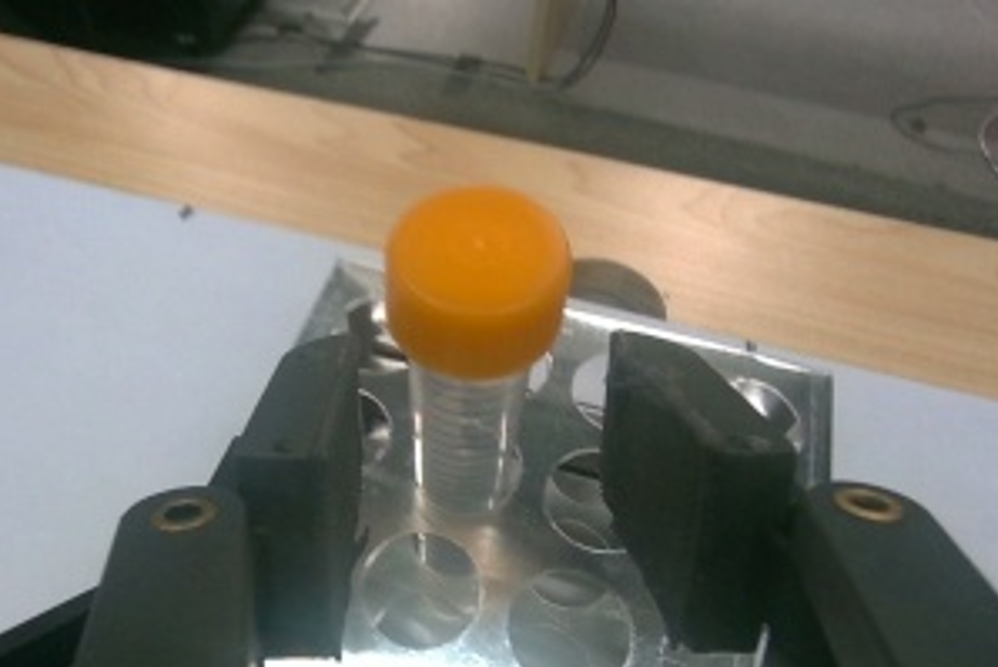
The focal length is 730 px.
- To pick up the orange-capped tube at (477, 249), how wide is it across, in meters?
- 0.017 m
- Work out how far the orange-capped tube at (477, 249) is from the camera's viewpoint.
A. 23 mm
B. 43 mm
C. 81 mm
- C
